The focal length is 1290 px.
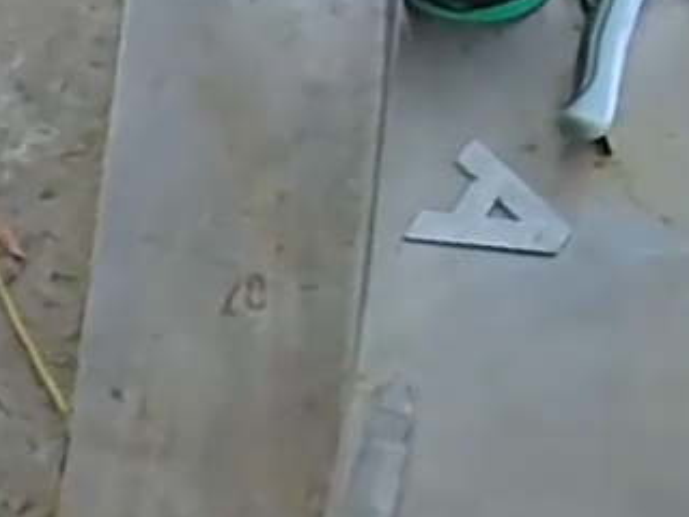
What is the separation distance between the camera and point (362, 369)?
0.453 m

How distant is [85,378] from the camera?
0.456m

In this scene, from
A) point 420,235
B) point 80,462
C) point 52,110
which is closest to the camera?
point 80,462

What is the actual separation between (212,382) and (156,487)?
4.4cm

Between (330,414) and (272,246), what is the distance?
76mm

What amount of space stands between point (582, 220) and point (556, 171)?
2.8 centimetres

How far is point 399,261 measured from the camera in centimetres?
48.0

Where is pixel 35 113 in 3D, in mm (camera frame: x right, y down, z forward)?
(-365, -172, 1533)

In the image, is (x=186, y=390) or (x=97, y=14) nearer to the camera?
(x=186, y=390)

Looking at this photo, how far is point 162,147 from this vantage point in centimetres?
51.7

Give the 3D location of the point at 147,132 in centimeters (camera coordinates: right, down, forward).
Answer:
(-7.9, -5.1, 52.1)

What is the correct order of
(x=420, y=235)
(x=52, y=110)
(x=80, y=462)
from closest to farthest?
(x=80, y=462) < (x=420, y=235) < (x=52, y=110)

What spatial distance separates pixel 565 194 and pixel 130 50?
0.193 m

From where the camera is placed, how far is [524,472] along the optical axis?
43.0cm

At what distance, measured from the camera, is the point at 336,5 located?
0.555m

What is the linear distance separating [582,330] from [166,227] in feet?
0.526

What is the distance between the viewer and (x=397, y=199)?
49.2 centimetres

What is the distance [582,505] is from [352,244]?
0.130 m

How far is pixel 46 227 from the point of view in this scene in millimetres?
1430

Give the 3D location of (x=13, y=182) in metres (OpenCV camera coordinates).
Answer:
(-0.375, -0.087, 1.476)

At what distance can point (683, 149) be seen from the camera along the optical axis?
1.647 feet

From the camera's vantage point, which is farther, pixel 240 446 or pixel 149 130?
pixel 149 130
